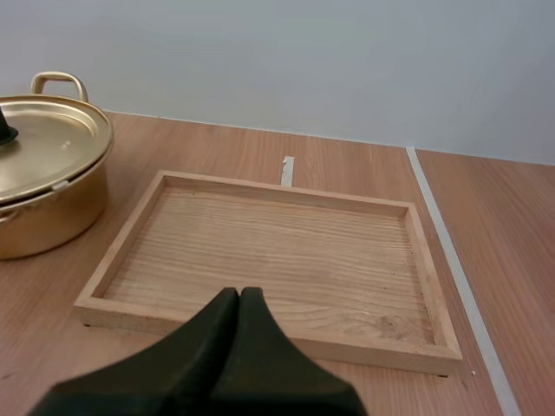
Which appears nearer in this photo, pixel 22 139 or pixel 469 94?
pixel 22 139

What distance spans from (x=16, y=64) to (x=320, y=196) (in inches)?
17.26

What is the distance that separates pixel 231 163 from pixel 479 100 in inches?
12.47

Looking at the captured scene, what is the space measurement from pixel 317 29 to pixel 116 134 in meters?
0.278

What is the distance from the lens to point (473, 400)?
0.726 ft

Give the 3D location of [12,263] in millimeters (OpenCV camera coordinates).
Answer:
(-217, 43, 271)

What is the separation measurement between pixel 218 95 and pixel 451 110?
0.986 ft

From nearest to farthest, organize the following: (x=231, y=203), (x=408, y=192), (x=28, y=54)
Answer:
(x=231, y=203) → (x=408, y=192) → (x=28, y=54)

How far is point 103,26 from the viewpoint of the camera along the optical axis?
39.6cm

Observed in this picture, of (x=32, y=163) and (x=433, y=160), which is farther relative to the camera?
(x=433, y=160)

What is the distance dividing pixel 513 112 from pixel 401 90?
147mm

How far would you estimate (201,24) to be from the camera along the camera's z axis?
1.263 ft

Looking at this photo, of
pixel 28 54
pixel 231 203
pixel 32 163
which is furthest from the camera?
pixel 28 54

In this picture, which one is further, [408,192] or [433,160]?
[433,160]

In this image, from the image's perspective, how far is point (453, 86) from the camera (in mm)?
406

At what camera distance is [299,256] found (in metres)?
0.292

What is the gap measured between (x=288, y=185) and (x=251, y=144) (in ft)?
0.306

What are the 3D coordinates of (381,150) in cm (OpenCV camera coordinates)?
(13.7, -8.3, 45.4)

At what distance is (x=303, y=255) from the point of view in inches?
11.55

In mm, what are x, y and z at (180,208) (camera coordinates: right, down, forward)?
(-95, -3, 324)

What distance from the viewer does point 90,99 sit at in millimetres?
461

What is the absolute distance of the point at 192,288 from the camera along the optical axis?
25.9 centimetres

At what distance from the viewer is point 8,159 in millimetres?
252
